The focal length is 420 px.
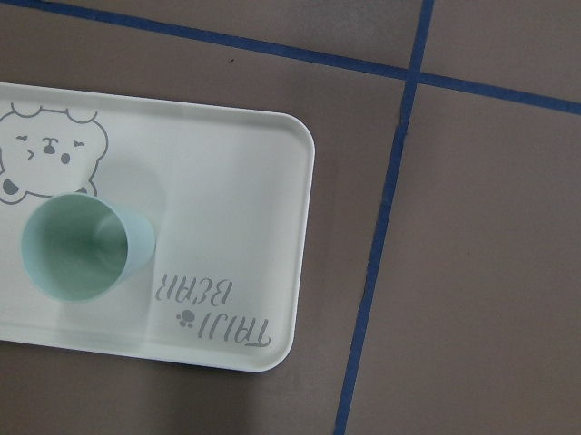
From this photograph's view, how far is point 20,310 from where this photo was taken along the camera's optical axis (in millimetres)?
370

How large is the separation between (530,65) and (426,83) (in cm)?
9.3

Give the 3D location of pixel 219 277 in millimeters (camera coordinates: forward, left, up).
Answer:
(368, 63, -54)

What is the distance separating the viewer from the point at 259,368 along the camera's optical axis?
1.183 feet

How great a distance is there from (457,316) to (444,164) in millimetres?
134

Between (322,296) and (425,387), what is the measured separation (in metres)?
0.120

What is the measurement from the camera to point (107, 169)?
0.370m

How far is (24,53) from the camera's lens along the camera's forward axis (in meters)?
0.372

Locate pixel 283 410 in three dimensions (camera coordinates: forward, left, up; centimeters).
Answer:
(36.8, 0.7, -17.1)

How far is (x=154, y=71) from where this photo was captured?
371mm

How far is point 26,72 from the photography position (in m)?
0.372

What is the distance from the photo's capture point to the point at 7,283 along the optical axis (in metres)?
0.371

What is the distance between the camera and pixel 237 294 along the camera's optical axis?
0.367 meters

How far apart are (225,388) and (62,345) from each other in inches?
5.79

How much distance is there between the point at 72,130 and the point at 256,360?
25.8cm

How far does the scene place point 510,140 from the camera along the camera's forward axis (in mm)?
366

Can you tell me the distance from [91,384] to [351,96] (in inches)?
13.49

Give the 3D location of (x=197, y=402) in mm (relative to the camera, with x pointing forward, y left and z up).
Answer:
(369, 83, -164)
